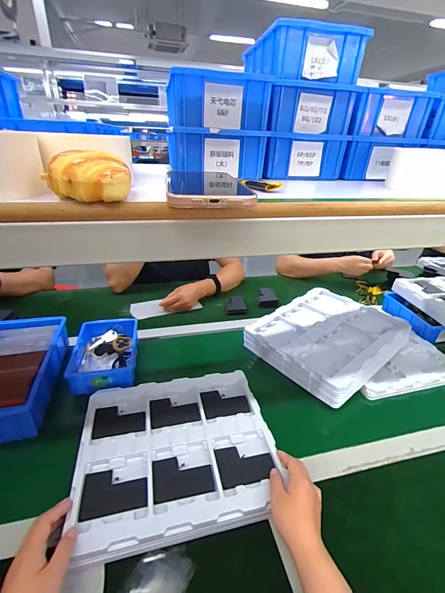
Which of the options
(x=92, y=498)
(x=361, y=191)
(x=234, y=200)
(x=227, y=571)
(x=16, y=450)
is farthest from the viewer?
(x=16, y=450)

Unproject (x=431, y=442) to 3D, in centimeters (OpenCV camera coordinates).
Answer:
(39.1, 27.3, 55.3)

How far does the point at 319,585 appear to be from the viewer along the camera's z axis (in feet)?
1.061

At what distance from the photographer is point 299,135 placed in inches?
16.79

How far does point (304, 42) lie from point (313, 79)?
1.68 inches

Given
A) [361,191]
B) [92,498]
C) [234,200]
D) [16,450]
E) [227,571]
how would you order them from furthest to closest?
[16,450] > [361,191] > [92,498] > [227,571] > [234,200]

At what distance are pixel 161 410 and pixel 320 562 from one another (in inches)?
13.19

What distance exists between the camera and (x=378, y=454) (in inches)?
20.67

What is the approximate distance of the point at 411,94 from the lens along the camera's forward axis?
1.435 feet

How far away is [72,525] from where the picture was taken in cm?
38.4

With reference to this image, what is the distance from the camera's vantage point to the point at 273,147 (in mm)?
429

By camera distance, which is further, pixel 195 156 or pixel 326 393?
pixel 326 393

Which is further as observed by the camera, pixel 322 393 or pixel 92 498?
pixel 322 393

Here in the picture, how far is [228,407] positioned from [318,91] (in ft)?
1.779

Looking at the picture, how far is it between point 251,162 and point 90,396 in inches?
20.39

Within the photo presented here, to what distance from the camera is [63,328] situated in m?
0.711

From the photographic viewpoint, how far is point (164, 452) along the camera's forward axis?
0.489 m

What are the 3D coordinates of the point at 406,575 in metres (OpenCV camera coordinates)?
(0.234, 0.355, 0.375)

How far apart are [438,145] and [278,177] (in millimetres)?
271

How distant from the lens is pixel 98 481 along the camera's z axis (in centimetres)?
44.4

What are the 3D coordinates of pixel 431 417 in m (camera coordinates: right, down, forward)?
(0.449, 0.261, 0.636)

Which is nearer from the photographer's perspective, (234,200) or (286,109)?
(234,200)

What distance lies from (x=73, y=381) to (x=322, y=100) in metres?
0.650
